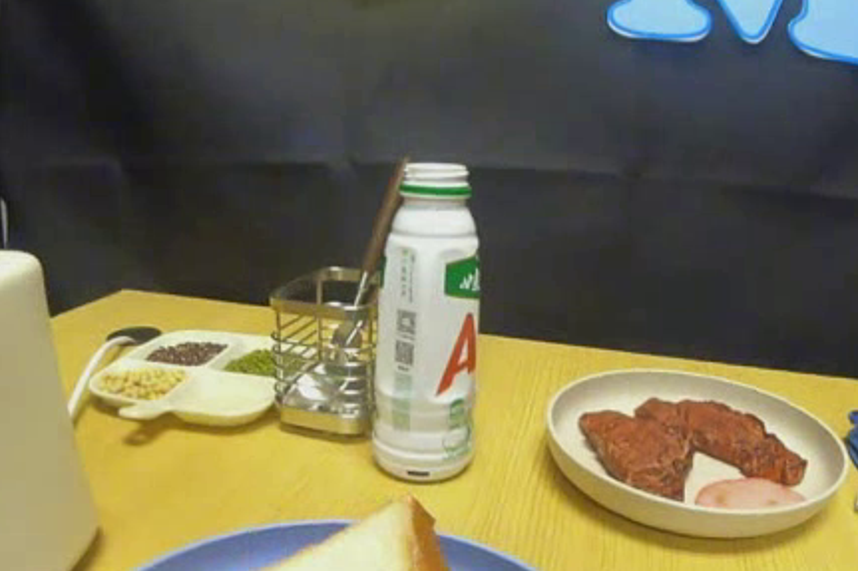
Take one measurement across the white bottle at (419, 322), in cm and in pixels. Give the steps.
Real span ~ 5.9 cm
Opposite edges: (377, 320), (479, 325)
Apparent span = sqrt((479 - 377)**2 + (325 - 320)**2) = 102 px
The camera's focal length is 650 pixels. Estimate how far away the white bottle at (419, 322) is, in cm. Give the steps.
Depth = focal length * real span / apparent span = 650 * 5.9 / 102 = 37.6 cm
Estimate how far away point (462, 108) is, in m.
0.69
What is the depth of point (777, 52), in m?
0.57
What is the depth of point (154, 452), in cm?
42.6
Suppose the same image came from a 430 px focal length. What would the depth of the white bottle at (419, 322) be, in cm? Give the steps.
Depth = focal length * real span / apparent span = 430 * 5.9 / 102 = 24.9 cm
